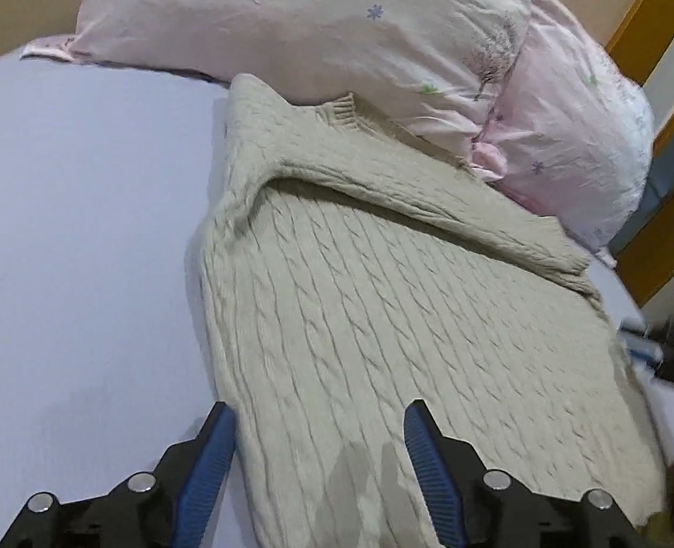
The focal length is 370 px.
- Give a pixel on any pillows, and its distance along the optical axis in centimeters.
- 323,29, 31.1cm
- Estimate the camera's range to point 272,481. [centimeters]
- approx. 10.5cm
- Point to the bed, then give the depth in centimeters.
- 12,262, 11.6cm
